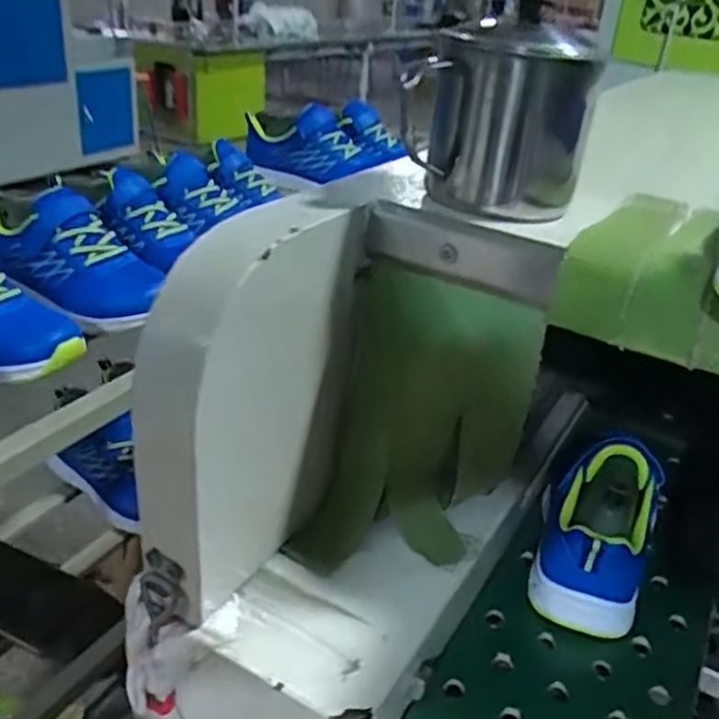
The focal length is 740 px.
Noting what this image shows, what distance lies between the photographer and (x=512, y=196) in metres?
0.412

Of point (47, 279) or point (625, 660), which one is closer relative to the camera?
point (625, 660)

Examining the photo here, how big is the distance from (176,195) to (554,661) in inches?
20.96

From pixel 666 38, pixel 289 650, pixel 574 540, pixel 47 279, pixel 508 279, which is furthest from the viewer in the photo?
pixel 666 38

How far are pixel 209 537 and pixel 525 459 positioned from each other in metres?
0.240

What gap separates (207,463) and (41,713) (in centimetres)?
26.0

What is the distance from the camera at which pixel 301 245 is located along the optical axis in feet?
1.180

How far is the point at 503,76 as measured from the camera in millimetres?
382

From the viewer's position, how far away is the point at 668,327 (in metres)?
0.346

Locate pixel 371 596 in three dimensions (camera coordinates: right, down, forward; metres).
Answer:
(0.007, 0.135, 0.419)

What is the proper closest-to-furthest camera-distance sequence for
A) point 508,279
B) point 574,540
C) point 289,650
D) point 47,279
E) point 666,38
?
point 289,650 < point 508,279 < point 574,540 < point 47,279 < point 666,38

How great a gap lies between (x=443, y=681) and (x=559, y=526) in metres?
0.127

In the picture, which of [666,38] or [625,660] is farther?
[666,38]

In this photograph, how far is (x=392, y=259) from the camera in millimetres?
413

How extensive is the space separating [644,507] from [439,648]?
17.2 cm

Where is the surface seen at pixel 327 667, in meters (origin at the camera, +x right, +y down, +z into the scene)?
(-0.016, 0.157, 0.377)

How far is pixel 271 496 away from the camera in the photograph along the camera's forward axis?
0.513 m

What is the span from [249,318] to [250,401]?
0.084 metres

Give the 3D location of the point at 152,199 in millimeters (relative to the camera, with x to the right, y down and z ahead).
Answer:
(-191, -147, 678)

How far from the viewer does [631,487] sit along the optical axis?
48.2cm

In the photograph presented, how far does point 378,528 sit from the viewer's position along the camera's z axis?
47.0 centimetres

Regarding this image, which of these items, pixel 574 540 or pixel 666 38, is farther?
pixel 666 38

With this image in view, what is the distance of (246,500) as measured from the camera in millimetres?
512
